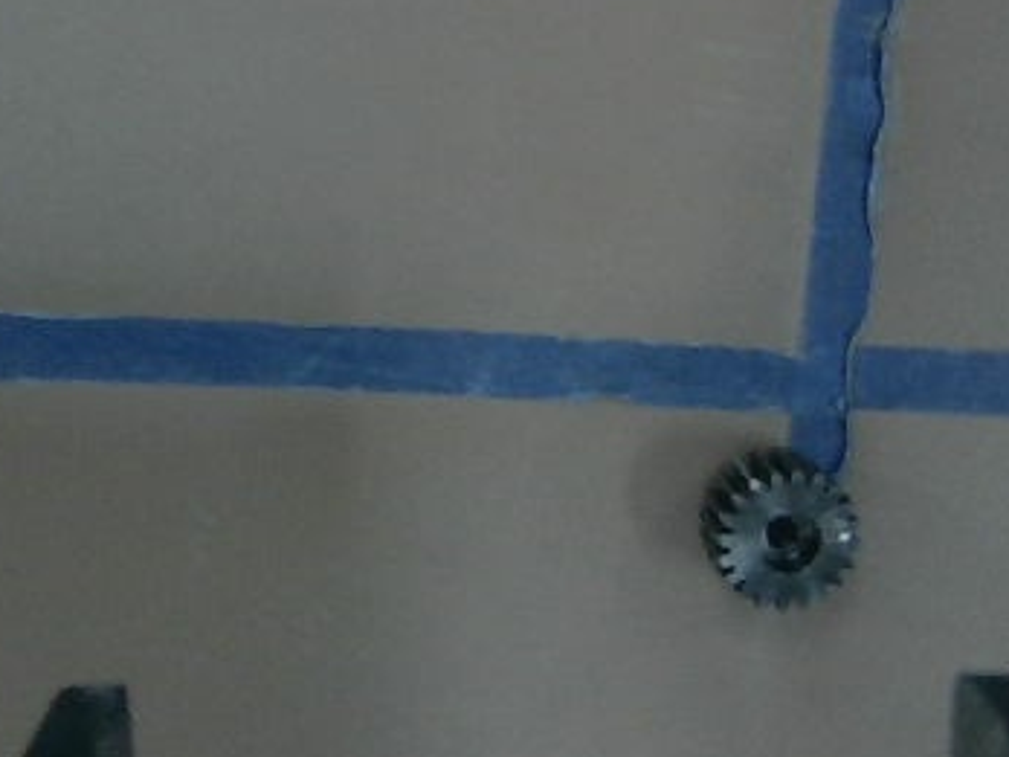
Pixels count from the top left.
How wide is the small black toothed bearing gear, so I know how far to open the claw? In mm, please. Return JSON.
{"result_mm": 19}

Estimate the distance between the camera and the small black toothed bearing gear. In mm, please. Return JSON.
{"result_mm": 173}

